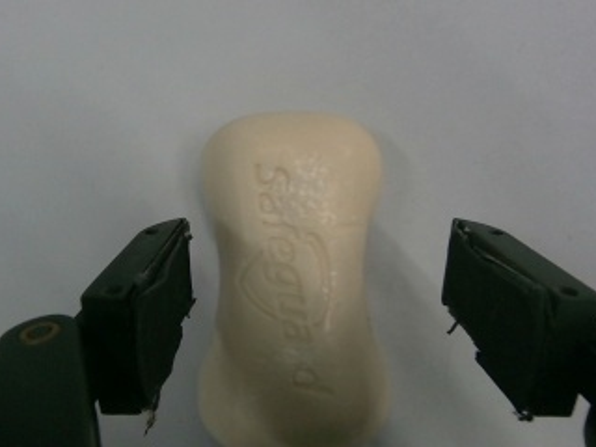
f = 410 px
1. So how far away from us is the surface at <419, 395> in this picture, in inches? Round it. Don't use digits.
five inches
2. Quick one: depth of the pale blue-grey counter near <30, 112>, in inches? Round it. Don't use digits.
five inches
3. Depth reading at the surface at <358, 429>, in inches? Round it. Don't use digits.
four inches
